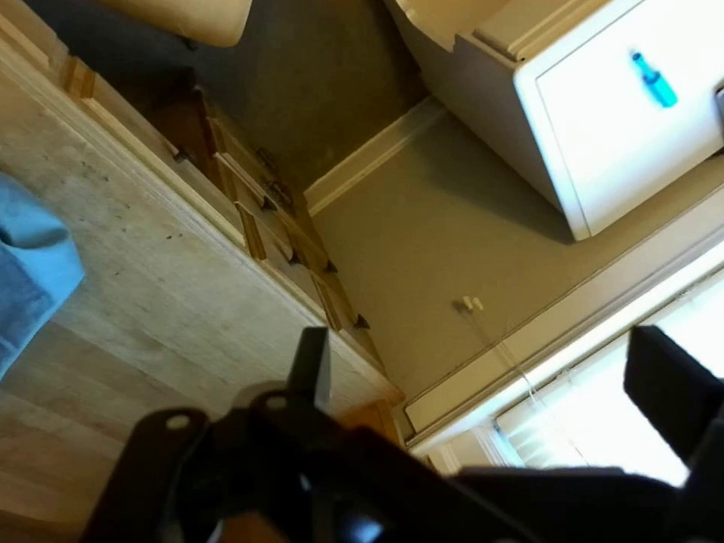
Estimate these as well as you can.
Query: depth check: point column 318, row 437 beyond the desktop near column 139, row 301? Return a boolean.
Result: false
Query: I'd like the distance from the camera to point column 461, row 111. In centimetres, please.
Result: ~116.7 cm
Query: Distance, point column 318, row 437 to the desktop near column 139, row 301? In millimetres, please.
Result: ~572 mm
